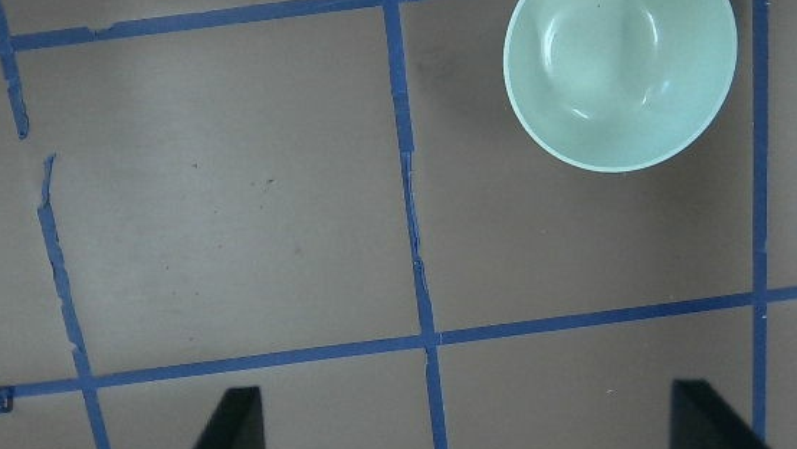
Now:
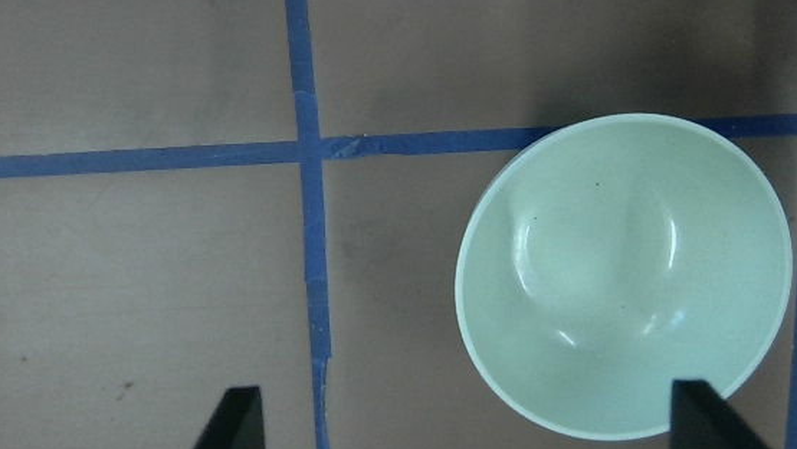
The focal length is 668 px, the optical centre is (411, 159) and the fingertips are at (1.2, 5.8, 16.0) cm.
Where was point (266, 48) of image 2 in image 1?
out of view
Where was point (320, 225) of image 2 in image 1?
[400, 52]
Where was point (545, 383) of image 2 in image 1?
[572, 141]
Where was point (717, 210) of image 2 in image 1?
[684, 12]
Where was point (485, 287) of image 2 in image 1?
[524, 77]
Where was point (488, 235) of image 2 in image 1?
[522, 43]
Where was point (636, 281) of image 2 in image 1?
[631, 74]
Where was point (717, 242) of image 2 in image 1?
[686, 38]
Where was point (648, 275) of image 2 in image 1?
[639, 69]
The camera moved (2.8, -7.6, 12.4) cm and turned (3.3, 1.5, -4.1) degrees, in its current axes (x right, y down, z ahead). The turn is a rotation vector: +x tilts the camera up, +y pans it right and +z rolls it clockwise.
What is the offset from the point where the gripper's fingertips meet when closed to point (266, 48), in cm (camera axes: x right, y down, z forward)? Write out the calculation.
Same point in image 1: out of view, so can't triangulate
Depth by eye ≈ 29.5 cm
Right of the camera = (x − centre x) × depth / focal length = (266 − 411) × 29.5 / 668 = -6.4 cm
Down from the camera = (y − centre y) × depth / focal length = (48 − 159) × 29.5 / 668 = -4.9 cm
Offset = (right, down, depth) − fingertips = (-6.4, -4.9, 29.5) − (1.2, 5.8, 16.0) = (-7.6, -10.7, 13.5) cm
Between the fingers? no
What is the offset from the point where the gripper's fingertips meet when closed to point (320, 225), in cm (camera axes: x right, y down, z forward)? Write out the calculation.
Same point in image 1: (400, 52)
Lens distortion: small
Corrected for the turn = (400, 52) rotated by (-3.3, -1.5, 4.1) degrees = (389, 90)
Disparity in y = 90 − 225 = -135 px
Pixels from centre = 90 − 159 = -69 px
Depth = (focal length × move down − pixels from centre × move ahead) / disparity = (668 × (-7.6) − (-69) × 12.4) / (-135) = (-5076.8 − (-855.6)) / (-135) = -4221.2 / (-135) = 31.3 cm
Right of the camera = (x − centre x) × depth / focal length = (320 − 411) × 31.3 / 668 = -4.3 cm
Down from the camera = (y − centre y) × depth / focal length = (225 − 159) × 31.3 / 668 = 3.1 cm
Offset = (right, down, depth) − fingertips = (-4.3, 3.1, 31.3) − (1.2, 5.8, 16.0) = (-5.5, -2.7, 15.3) cm
Between the fingers? no
